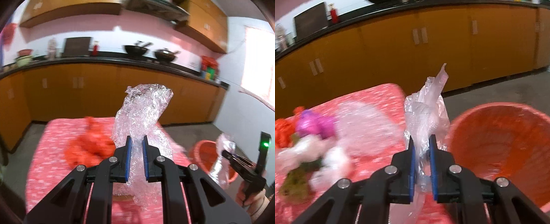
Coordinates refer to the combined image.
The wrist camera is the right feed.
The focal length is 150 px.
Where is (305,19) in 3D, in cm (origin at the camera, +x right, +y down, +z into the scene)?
(-111.3, -89.9, 105.2)

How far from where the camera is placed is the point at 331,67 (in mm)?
938

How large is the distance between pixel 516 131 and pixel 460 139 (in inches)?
6.40

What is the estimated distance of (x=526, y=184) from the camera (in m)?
0.284

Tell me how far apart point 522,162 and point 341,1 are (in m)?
1.741

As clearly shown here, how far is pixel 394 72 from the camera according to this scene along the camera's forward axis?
1.044 metres

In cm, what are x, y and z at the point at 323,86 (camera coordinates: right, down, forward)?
(-66.8, -18.0, 100.5)

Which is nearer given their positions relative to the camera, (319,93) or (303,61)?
(303,61)

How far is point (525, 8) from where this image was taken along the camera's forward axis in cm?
81.2

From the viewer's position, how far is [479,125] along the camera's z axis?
35.0 cm

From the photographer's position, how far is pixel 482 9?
84.1cm

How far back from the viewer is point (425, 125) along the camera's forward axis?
0.365 ft

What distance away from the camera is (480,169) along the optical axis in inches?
16.33

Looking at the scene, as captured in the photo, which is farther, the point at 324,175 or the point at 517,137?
the point at 517,137

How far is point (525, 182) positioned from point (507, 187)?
375mm

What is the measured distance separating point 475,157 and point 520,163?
0.139 metres

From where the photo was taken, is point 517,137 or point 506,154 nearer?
point 517,137
